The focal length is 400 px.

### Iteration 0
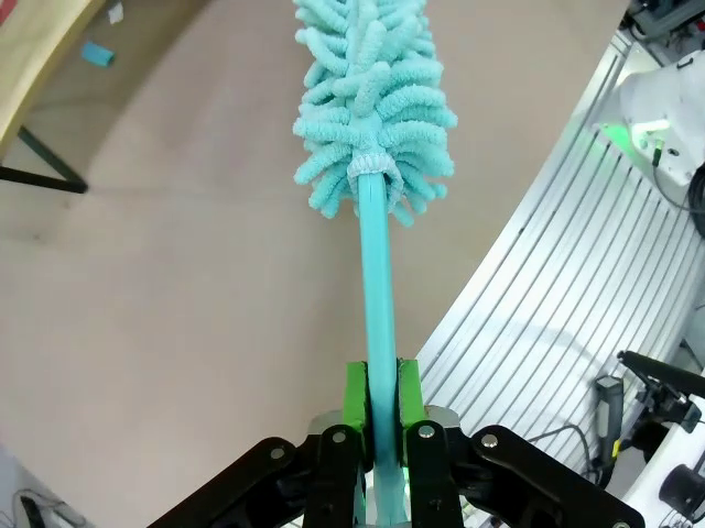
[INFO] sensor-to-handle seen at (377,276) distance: 0.13 m.
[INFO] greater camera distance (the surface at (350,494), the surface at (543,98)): The surface at (543,98).
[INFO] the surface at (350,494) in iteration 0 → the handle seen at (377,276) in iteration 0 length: 0.07 m.
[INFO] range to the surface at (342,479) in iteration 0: 0.09 m.

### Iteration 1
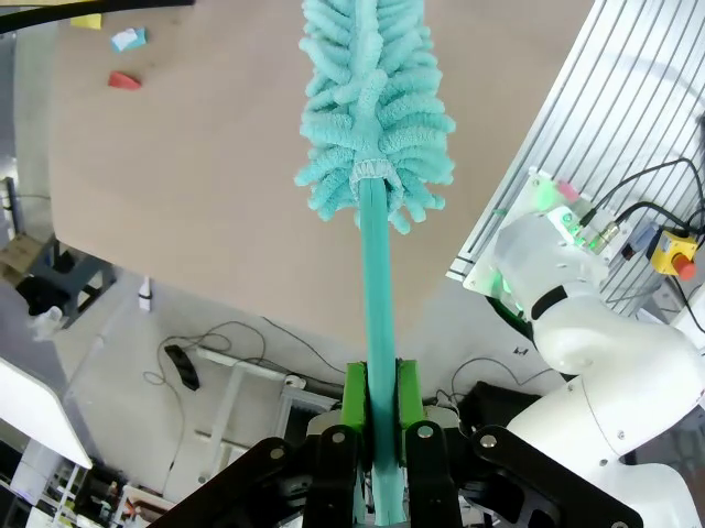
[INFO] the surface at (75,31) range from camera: 0.34 m.
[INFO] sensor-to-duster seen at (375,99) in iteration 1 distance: 0.14 m.
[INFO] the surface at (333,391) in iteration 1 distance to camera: 2.08 m.
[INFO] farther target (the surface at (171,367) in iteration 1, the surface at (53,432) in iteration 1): The surface at (171,367) in iteration 1.
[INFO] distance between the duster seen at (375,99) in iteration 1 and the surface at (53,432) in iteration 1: 1.57 m.
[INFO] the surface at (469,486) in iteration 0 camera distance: 0.10 m.
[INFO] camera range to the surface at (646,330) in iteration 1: 0.34 m.
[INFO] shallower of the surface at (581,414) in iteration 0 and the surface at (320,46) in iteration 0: The surface at (320,46) in iteration 0.
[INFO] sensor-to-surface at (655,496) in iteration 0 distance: 0.50 m.
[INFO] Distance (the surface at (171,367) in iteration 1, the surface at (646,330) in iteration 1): 2.35 m.
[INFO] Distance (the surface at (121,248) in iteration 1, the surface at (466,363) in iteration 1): 1.71 m.
